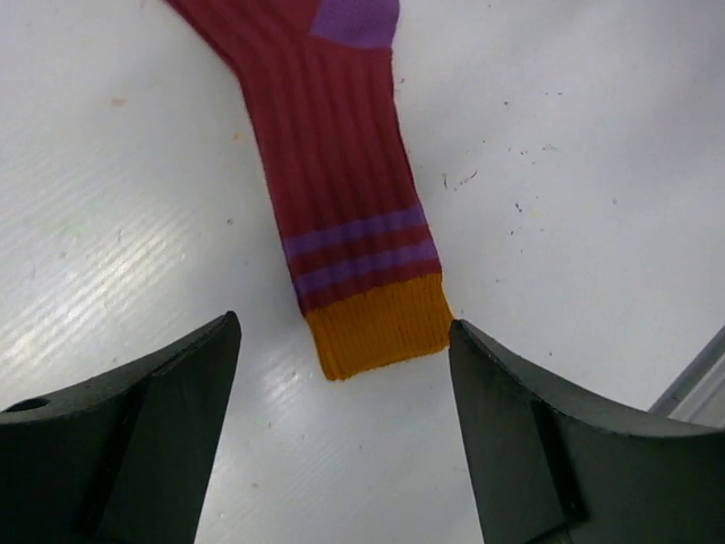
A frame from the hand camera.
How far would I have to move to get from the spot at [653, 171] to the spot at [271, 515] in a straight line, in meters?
0.325 m.
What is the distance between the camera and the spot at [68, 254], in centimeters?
20.7 cm.
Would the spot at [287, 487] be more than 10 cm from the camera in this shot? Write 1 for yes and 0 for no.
1
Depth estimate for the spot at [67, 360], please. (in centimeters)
21.0 cm.
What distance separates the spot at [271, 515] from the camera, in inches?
9.6 in.
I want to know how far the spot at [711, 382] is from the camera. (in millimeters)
322 mm.
